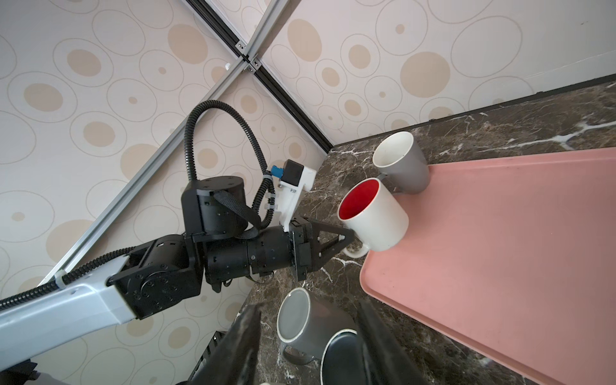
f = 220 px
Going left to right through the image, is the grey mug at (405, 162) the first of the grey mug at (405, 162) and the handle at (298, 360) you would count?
No.
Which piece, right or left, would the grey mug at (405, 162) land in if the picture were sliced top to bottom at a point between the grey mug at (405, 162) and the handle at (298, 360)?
Right.
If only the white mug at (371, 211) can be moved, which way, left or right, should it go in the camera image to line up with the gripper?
Left.
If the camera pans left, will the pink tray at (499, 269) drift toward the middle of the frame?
No.
